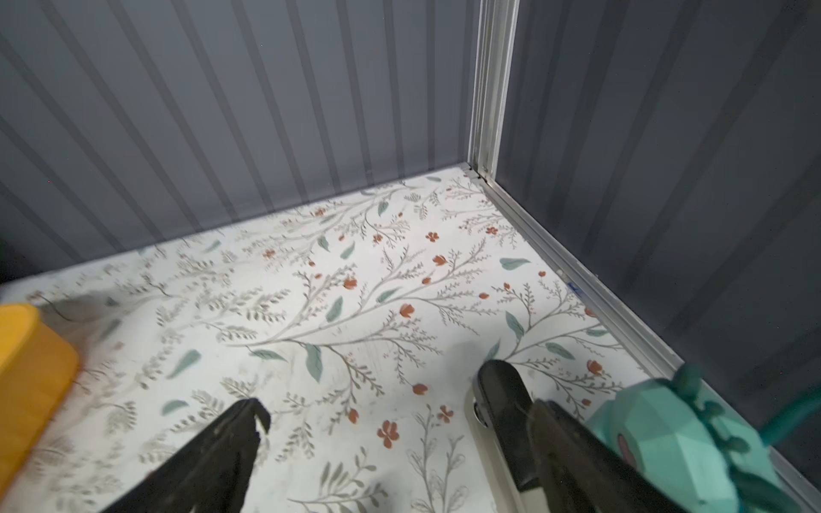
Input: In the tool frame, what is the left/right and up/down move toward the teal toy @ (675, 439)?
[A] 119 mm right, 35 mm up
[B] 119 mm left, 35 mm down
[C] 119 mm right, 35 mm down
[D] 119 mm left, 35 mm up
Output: C
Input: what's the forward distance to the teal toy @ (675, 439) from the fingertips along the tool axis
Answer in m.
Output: 0.015 m
